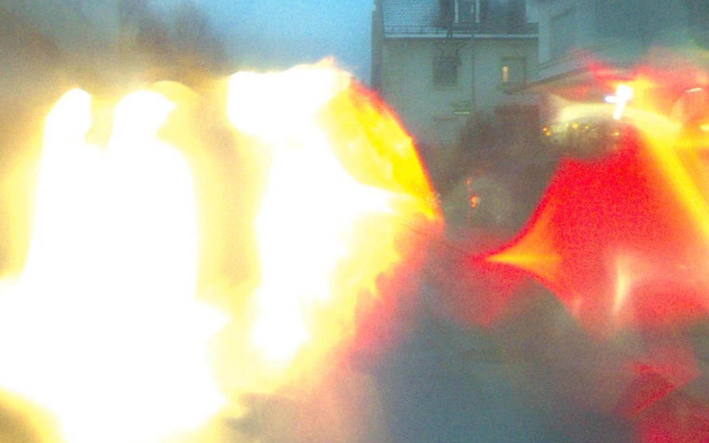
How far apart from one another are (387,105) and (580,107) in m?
16.4

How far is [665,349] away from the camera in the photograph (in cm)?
890

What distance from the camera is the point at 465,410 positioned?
6.90m

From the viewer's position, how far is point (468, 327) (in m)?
10.3

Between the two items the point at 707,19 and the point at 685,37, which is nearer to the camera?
the point at 707,19

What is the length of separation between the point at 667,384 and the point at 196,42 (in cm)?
3949

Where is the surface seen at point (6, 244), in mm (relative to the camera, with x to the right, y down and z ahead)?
(-5822, 364, 19474)

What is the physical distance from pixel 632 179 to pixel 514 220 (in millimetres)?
9080

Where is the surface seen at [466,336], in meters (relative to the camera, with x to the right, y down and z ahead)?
(0.95, 0.92, 9.56)

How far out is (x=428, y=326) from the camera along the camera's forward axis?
10.3 m

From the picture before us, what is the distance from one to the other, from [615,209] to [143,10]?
37.0 metres

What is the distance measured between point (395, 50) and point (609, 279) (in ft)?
136

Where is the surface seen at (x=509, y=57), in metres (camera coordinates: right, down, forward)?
(6.99, -7.04, 50.53)

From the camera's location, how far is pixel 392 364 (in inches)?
336

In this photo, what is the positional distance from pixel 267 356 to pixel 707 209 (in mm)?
3953

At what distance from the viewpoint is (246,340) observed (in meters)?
9.55

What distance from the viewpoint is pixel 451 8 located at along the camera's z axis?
51.1 meters

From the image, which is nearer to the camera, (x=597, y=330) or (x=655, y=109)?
(x=597, y=330)

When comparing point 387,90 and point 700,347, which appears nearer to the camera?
point 700,347

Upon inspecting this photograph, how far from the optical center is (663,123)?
28.5 metres

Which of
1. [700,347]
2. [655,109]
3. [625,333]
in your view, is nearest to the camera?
[700,347]

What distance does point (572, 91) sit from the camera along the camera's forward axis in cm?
3585

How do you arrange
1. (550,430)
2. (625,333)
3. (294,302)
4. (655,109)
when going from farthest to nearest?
(655,109) > (294,302) > (625,333) > (550,430)
